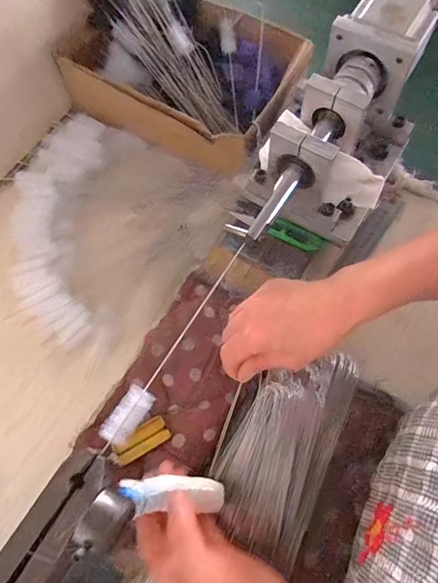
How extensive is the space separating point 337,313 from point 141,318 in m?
0.249

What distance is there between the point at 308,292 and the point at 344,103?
0.607ft

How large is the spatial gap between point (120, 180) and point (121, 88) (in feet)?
0.361

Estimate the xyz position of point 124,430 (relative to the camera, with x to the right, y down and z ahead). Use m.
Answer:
(-0.067, 0.098, 0.303)

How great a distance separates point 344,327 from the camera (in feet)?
1.064

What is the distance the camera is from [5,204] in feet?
1.729

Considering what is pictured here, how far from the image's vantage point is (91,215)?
0.542m

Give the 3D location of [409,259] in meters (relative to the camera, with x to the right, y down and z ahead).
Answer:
(0.153, -0.025, 0.335)

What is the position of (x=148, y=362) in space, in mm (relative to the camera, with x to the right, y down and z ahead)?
(-67, 68, 410)

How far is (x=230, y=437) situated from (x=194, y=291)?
0.150m

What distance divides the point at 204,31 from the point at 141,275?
349 mm

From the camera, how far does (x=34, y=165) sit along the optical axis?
535mm

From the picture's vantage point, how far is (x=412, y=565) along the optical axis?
0.232 metres

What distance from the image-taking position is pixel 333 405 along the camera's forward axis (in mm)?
435

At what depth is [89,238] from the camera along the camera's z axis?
53.0cm

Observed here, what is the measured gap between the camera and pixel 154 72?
554 mm

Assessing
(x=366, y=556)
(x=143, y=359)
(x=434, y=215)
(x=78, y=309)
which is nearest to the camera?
(x=366, y=556)

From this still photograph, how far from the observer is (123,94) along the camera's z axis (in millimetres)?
518

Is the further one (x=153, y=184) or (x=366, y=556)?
(x=153, y=184)

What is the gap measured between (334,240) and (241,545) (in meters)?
0.313

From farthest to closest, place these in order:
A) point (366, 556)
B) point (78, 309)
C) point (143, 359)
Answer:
point (78, 309) → point (143, 359) → point (366, 556)

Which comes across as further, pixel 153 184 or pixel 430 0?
pixel 153 184
